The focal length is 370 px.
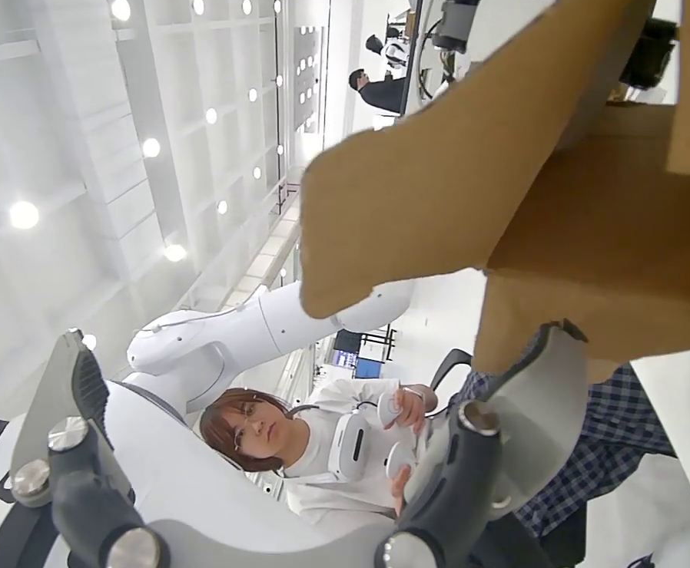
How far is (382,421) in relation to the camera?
0.838 metres

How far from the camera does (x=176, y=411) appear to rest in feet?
1.355

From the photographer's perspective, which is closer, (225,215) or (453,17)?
(453,17)

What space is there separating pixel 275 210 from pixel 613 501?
647.2 centimetres

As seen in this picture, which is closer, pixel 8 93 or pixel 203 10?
pixel 8 93

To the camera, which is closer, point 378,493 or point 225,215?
point 378,493

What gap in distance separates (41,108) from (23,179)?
78.5 centimetres

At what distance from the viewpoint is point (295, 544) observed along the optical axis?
1.028 ft

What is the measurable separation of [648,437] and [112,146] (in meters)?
4.974

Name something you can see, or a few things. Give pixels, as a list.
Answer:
- carton (613,222)

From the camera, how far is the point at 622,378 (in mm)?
589

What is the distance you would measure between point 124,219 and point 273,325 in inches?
181.09

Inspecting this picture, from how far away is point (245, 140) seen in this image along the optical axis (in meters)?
5.880

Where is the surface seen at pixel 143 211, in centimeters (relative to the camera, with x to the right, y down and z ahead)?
(-258.5, -95.9, 440.2)

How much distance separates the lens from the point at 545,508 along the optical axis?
67.5 centimetres

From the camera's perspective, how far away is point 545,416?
86 millimetres

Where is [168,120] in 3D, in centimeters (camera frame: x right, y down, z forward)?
(-223.6, -210.9, 442.6)

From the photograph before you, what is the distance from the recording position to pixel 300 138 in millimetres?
6667
